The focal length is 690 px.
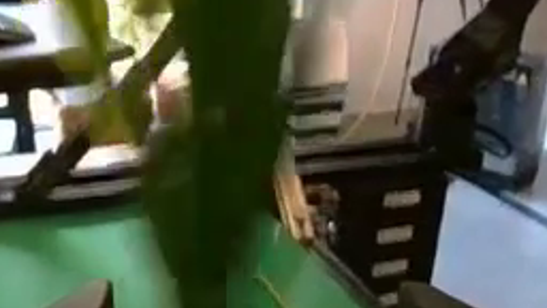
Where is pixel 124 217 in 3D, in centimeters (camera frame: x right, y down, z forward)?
(-14.2, 6.0, 64.6)

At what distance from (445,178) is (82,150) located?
41.1 cm

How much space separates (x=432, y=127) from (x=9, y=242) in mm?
488

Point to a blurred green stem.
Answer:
[225,120]

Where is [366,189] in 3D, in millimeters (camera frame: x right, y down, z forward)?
(100, 40, 780)

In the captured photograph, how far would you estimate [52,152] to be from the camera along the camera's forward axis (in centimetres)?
64.8

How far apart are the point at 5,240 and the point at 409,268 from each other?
46.6 cm

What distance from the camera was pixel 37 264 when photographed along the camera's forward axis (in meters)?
0.551

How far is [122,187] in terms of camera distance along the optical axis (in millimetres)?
676

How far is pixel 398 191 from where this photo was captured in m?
0.793

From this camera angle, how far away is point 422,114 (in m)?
0.835

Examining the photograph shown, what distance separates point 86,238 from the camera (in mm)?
603

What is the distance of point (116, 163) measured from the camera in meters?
0.720

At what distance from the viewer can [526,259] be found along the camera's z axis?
2596mm

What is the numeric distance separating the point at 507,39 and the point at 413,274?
284 mm
